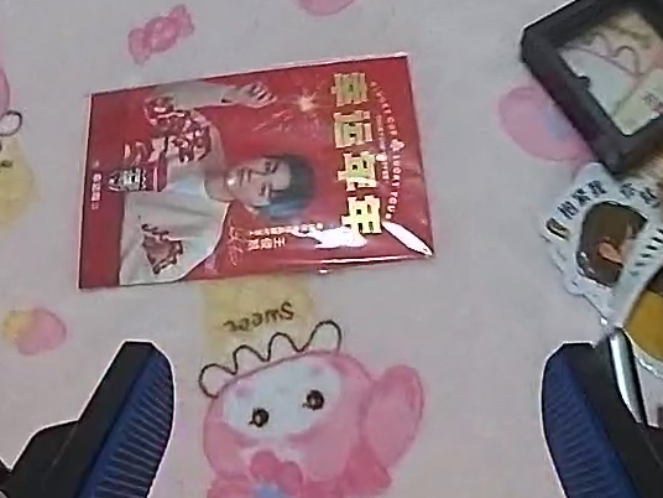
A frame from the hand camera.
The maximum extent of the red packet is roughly 136 millimetres.
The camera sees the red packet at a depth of 297 millimetres.
